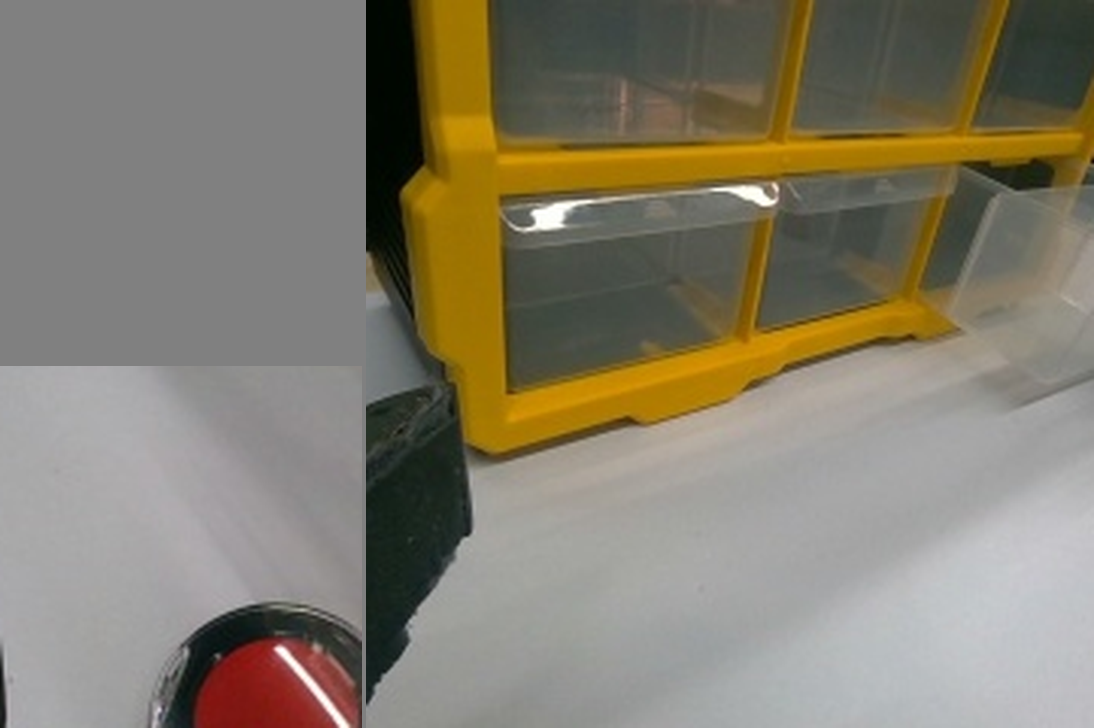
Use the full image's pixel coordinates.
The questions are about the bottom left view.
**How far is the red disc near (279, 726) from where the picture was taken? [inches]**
6.8 in.

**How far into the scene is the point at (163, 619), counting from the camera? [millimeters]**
Its depth is about 198 mm.

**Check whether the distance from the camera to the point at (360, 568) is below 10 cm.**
no

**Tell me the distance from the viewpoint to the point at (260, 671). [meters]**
About 0.180 m.

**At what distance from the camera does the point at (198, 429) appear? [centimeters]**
Depth: 23.9 cm.

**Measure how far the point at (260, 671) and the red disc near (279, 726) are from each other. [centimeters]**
Looks like 1.5 cm.

